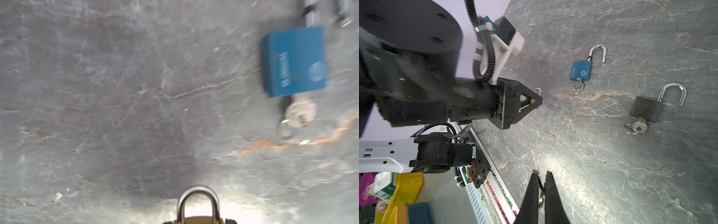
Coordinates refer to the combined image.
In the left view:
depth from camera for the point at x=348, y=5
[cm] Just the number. 12.1
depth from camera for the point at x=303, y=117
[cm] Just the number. 11.7
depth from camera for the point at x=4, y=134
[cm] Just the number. 11.8
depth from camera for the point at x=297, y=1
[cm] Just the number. 12.0
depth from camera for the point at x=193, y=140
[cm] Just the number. 12.2
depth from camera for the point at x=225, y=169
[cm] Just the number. 12.4
